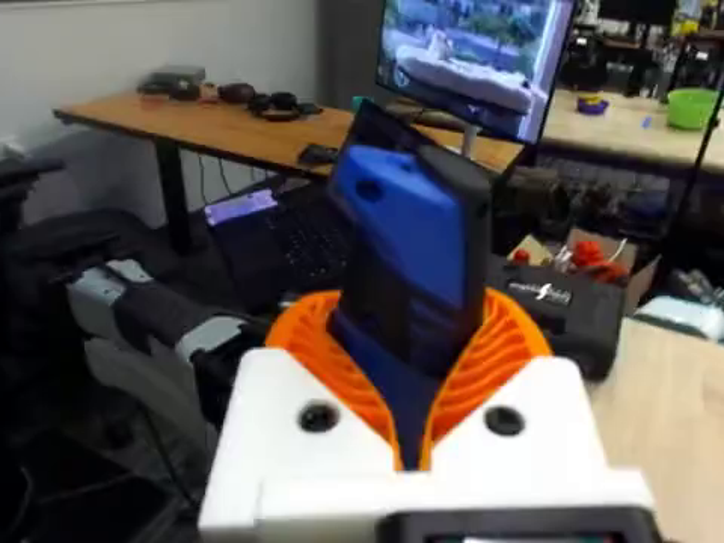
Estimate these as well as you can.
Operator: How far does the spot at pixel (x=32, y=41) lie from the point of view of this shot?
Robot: 6.5 ft
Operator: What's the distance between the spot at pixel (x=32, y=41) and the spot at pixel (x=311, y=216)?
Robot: 5.1 ft
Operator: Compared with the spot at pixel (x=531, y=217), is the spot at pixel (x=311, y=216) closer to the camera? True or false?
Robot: true
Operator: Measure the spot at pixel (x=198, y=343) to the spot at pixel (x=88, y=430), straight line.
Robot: 5.4 ft
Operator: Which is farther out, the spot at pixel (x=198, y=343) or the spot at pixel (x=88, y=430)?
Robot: the spot at pixel (x=88, y=430)
